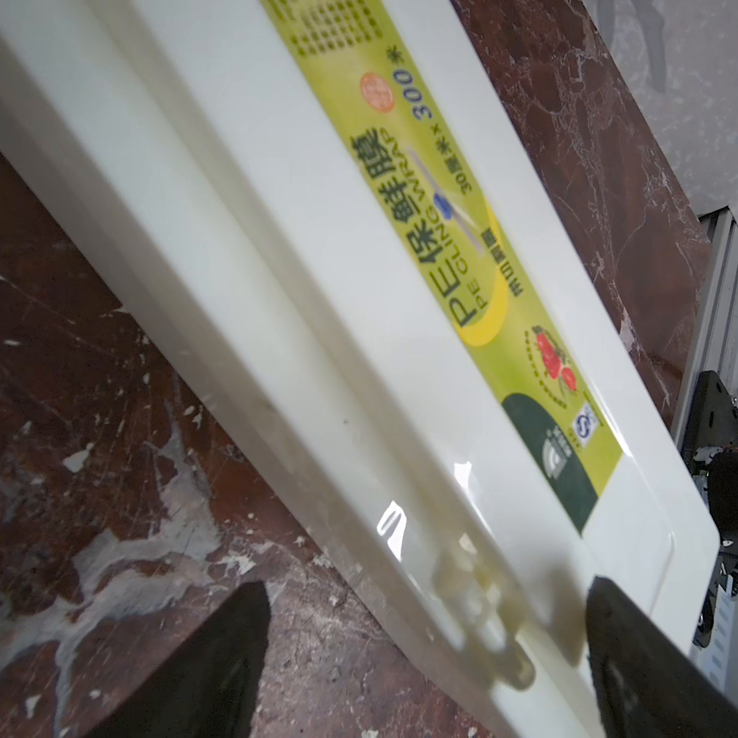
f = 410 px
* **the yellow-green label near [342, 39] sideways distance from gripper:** Left 1.7 centimeters
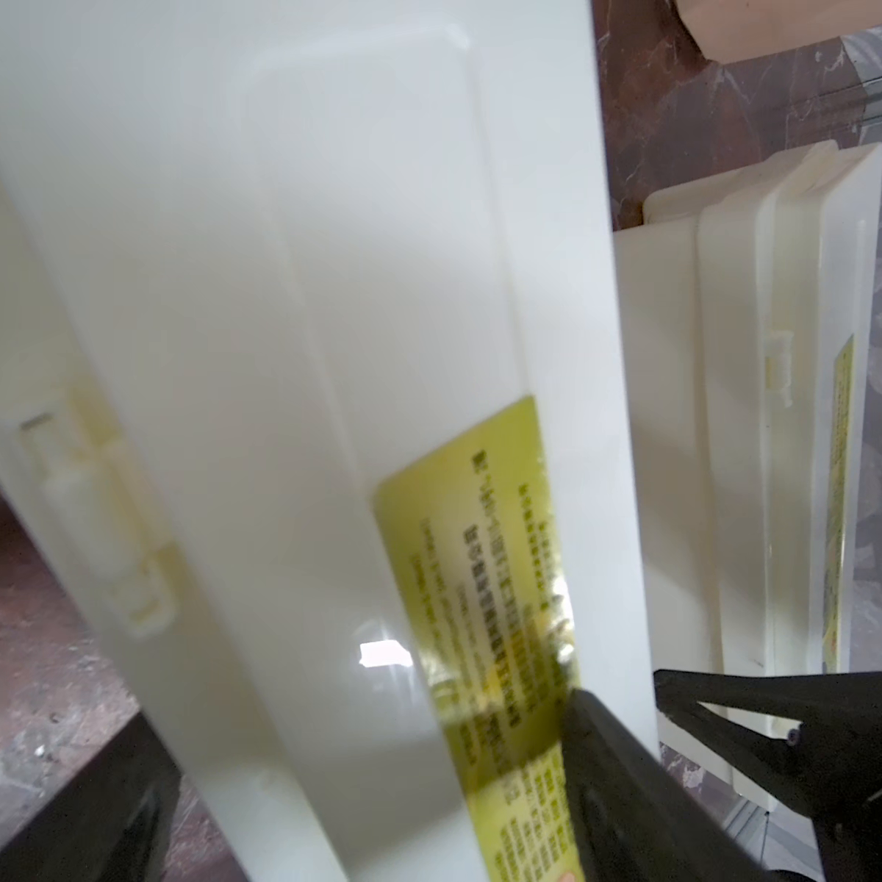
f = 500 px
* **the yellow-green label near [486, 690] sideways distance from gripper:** Right 1.9 centimeters
